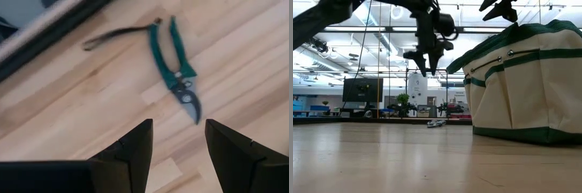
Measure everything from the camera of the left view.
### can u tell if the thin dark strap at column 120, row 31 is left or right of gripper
It's left for the thin dark strap at column 120, row 31.

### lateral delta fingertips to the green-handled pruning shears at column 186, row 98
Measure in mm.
It comes to 24 mm to the right.

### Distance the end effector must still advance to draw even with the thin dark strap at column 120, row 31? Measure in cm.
Roughly 17.6 cm ahead of the tips.

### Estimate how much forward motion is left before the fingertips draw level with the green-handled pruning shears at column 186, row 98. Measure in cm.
Approximately 15.8 cm.

